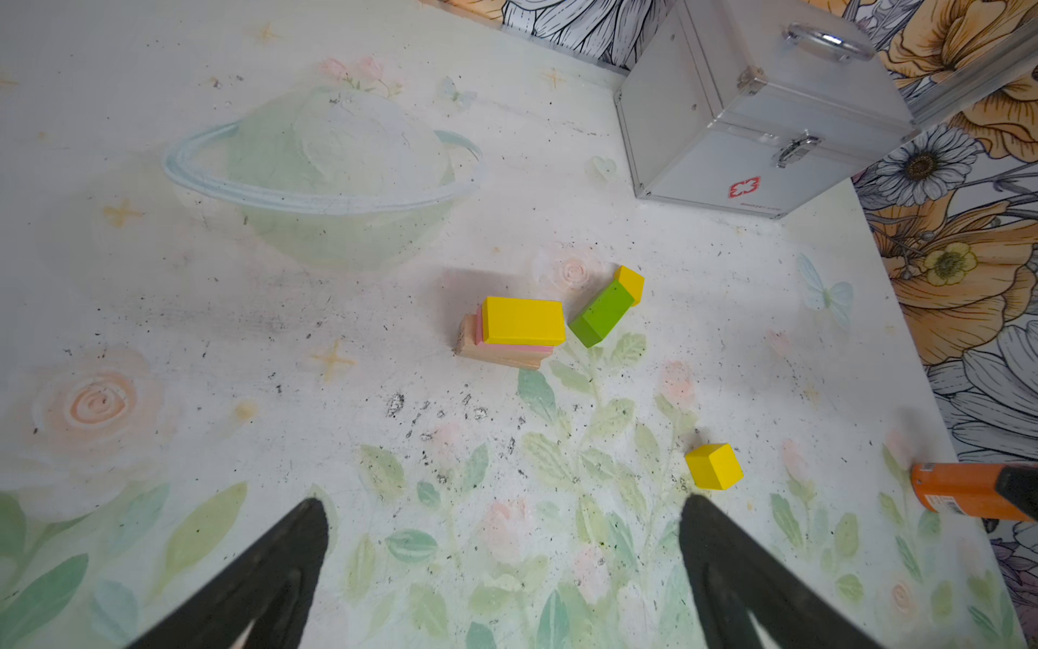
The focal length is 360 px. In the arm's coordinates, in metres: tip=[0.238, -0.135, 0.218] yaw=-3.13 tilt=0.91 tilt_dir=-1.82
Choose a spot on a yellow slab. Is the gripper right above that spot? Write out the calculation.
Yellow slab: pixel (517, 320)
Where the gripper would land: (416, 494)
Gap right in the picture ≈ 0.055 m
Gap up in the picture ≈ 0.108 m
Picture right, in the arm's axes = (cos(yaw), sin(yaw)) = (cos(-3.13), sin(-3.13)) = (-1.000, -0.012)
Picture up, in the arm's axes = (-sin(yaw), cos(yaw)) = (0.012, -1.000)
Move = gap right · picture right + gap up · picture up = 0.055 · (-1.000, -0.012) + 0.108 · (0.012, -1.000) = (-0.054, -0.109) m
Goal = tip + move = (0.238, -0.135) + (-0.054, -0.109) = (0.184, -0.244) m
Distance to move = √((-0.054)² + (-0.109)²) = 0.122 m
Lined up (within 0.02 m)? 0.122 ≥ 0.02, so no
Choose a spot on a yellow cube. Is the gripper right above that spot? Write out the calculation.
Yellow cube: pixel (715, 467)
Where the gripper would land: (416, 494)
Gap right in the picture ≈ 0.261 m
Gap up in the picture ≈ 0.015 m
Picture right, in the arm's axes = (cos(yaw), sin(yaw)) = (cos(-3.13), sin(-3.13)) = (-1.000, -0.012)
Picture up, in the arm's axes = (-sin(yaw), cos(yaw)) = (0.012, -1.000)
Move = gap right · picture right + gap up · picture up = 0.261 · (-1.000, -0.012) + 0.015 · (0.012, -1.000) = (-0.261, -0.018) m
Goal = tip + move = (0.238, -0.135) + (-0.261, -0.018) = (-0.023, -0.153) m
Distance to move = √((-0.261)² + (-0.018)²) = 0.262 m
Lined up (within 0.02 m)? 0.262 ≥ 0.02, so no
